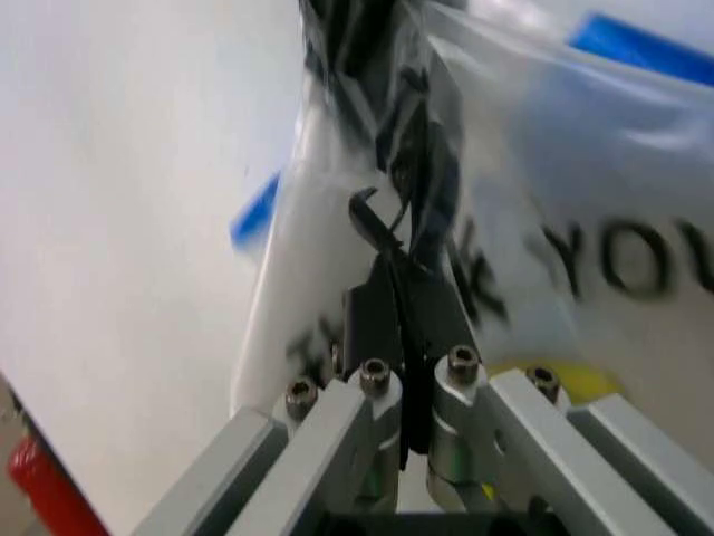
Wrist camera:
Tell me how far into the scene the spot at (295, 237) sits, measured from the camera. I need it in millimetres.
About 216 mm
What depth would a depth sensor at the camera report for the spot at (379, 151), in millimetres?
About 181 mm
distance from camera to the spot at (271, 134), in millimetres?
About 252 mm
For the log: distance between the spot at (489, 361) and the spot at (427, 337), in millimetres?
About 125 mm
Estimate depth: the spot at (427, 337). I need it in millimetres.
About 101 mm
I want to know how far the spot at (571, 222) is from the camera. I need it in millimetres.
About 165 mm
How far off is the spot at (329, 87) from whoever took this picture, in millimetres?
About 183 mm
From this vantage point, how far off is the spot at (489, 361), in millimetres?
About 209 mm
